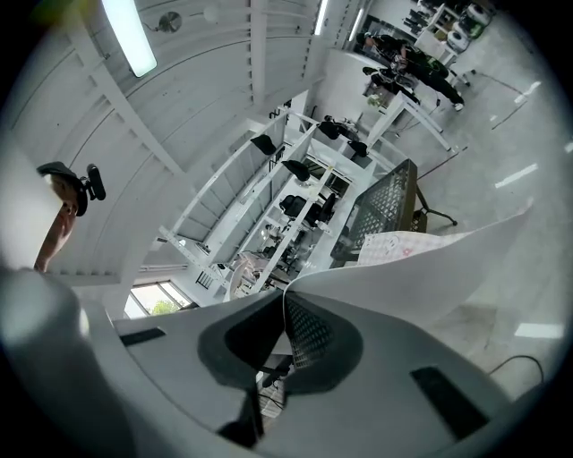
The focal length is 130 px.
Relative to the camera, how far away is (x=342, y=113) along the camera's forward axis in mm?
3103

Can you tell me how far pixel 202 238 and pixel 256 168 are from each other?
3.610 ft

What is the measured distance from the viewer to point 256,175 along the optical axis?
1.785 metres

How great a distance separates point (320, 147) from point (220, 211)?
5.257 feet

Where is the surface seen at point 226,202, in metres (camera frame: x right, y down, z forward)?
(-0.713, -0.270, 1.500)

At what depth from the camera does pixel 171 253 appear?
4247 millimetres

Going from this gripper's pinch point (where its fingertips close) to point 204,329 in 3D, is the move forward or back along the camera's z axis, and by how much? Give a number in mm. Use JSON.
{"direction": "back", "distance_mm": 56}

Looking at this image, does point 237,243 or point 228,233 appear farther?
point 237,243

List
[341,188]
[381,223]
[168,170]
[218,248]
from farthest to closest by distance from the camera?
[341,188] → [168,170] → [218,248] → [381,223]

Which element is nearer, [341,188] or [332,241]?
[332,241]

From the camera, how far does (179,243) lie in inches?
35.60

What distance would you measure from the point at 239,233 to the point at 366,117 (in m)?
4.375

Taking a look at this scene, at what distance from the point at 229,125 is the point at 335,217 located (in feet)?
6.605

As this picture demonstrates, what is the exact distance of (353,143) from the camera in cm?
128.2

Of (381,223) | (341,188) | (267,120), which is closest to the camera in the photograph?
(381,223)

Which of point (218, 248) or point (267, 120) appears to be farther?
point (267, 120)

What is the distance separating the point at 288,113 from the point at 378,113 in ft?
10.434

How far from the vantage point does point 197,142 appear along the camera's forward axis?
1528 mm

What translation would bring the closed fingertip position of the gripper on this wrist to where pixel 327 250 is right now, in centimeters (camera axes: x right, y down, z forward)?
(36.1, 17.5, 108.0)

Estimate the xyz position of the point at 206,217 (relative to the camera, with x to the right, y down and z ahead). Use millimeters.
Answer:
(-845, -81, 1285)

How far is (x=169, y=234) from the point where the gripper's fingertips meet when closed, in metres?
1.245

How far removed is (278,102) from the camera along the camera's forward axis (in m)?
1.972

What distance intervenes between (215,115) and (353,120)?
144.28 inches

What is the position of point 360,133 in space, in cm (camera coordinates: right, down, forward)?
(214.6, -273.0, 329.6)

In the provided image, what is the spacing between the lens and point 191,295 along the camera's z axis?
15.238 ft

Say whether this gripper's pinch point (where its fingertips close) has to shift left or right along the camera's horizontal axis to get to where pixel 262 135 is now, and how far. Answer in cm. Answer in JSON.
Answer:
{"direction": "left", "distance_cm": 22.3}

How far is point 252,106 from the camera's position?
1884 mm
